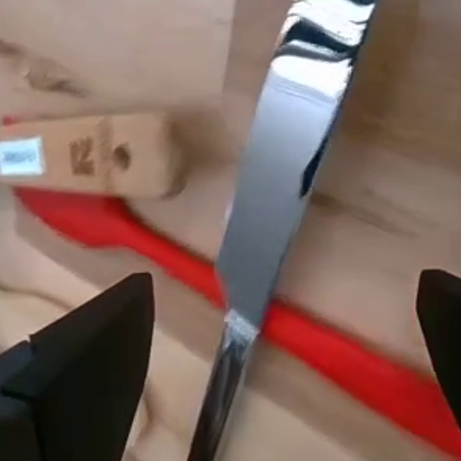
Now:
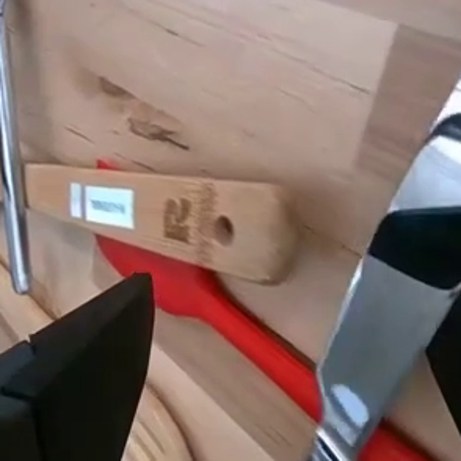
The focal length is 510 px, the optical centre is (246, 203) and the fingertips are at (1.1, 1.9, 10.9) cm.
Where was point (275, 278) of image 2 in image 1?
[169, 190]
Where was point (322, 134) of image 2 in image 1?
[194, 63]
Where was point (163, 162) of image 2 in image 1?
[63, 109]
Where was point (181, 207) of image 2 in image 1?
[84, 145]
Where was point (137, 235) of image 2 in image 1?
[49, 179]
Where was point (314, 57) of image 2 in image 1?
out of view
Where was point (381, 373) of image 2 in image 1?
[266, 262]
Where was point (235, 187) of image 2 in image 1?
[127, 119]
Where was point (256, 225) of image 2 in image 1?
[148, 147]
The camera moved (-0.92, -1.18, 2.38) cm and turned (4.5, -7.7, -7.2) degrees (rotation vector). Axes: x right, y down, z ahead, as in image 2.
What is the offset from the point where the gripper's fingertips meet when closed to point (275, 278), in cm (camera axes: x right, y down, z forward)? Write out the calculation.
Match in image 1: (169, 190)
Lens distortion: small
Without the rotation = (169, 190) rotated by (-4.5, 7.7, 7.2) degrees = (238, 225)
Disparity in y = 225 - 278 = -53 px
Pixels from centre = 225 - 203 = 22 px
Depth = (focal length · move down - pixels from centre · move ahead) / disparity = (510 · (-1.18) - 22 · 2.38) / (-53) = (-601.8 - 52.36) / (-53) = -654.16 / (-53) = 12.3 cm
Right of the camera = (x - centre x) · depth / focal length = (275 - 246) · 12.3 / 510 = 0.7 cm
Down from the camera = (y - centre y) · depth / focal length = (278 - 203) · 12.3 / 510 = 1.8 cm
Offset = (right, down, depth) - fingertips = (0.7, 1.8, 12.3) - (1.1, 1.9, 10.9) = (-0.4, -0.1, 1.4) cm
Would the fingertips close on that exact spot? maybe
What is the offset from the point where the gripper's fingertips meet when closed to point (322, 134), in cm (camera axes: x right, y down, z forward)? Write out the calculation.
Match in image 1: (194, 63)
Lens distortion: small
Without the rotation = (194, 63) rotated by (-4.5, 7.7, 7.2) degrees = (278, 104)
Disparity in x = 278 - 322 = -44 px
Pixels from centre = 278 - 246 = 32 px
Depth = (focal length · move right - pixels from centre · move ahead) / disparity = (510 · (-0.92) - 32 · 2.38) / (-44) = (-469.2 - 76.16) / (-44) = -545.36 / (-44) = 12.4 cm
Right of the camera = (x - centre x) · depth / focal length = (322 - 246) · 12.4 / 510 = 1.8 cm
Down from the camera = (y - centre y) · depth / focal length = (134 - 203) · 12.4 / 510 = -1.7 cm
Offset = (right, down, depth) - fingertips = (1.8, -1.7, 12.4) - (1.1, 1.9, 10.9) = (0.7, -3.6, 1.5) cm
Would the fingertips close on that exact spot? no
